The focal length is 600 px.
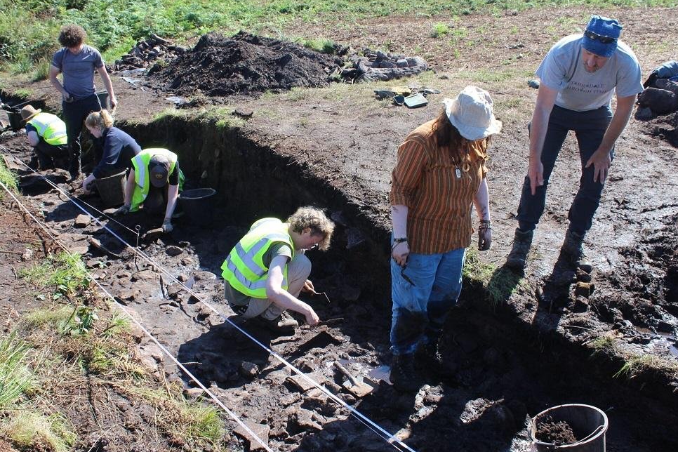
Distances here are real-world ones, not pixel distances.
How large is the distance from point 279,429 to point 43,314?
219 centimetres

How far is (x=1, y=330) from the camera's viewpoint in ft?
15.2

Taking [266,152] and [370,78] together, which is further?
[370,78]

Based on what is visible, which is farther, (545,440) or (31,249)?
(31,249)

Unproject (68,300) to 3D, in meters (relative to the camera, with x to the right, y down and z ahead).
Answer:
(-2.42, 0.67, 5.26)

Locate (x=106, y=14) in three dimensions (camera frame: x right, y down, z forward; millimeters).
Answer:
(-6437, -5853, 16003)

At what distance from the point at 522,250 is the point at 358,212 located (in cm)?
163

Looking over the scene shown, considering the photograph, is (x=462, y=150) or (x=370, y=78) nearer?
(x=462, y=150)

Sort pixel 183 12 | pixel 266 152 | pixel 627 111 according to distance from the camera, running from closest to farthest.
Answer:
pixel 627 111, pixel 266 152, pixel 183 12

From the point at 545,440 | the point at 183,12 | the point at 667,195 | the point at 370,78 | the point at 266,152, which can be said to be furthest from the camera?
the point at 183,12

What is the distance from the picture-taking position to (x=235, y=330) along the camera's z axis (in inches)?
208

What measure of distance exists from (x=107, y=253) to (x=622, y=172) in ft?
19.2

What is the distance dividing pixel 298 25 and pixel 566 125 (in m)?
12.9

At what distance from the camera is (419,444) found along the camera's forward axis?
13.4 ft

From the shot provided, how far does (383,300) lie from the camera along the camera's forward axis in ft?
18.8

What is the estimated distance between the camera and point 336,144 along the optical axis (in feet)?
23.4

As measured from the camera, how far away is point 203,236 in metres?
7.46

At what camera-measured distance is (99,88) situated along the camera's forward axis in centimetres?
1102

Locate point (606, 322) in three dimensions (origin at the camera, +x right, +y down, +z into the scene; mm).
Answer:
(1950, 700, 4465)

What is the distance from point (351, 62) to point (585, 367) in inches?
338

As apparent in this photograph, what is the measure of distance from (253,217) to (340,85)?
3.63m

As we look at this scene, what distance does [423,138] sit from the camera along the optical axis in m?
3.51

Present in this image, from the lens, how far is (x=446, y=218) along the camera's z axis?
12.3 feet
